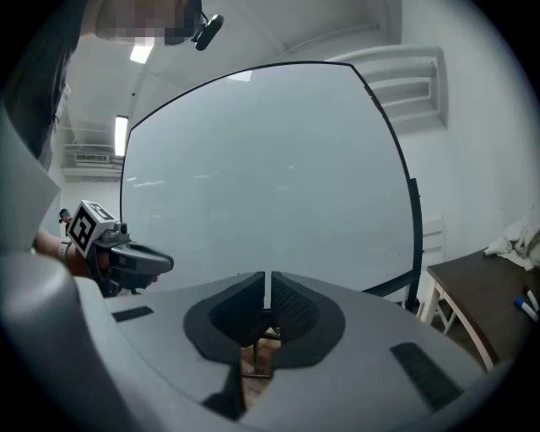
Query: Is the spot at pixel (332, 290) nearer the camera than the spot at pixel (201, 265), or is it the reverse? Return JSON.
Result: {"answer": "spot at pixel (332, 290)"}
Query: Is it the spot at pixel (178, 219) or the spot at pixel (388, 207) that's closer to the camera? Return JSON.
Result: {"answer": "spot at pixel (388, 207)"}
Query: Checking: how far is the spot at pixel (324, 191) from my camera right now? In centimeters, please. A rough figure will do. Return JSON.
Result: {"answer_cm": 33}
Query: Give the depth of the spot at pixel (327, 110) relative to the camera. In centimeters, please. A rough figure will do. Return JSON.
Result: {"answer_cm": 33}
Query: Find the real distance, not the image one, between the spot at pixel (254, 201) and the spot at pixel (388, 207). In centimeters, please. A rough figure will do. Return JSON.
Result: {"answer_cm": 41}
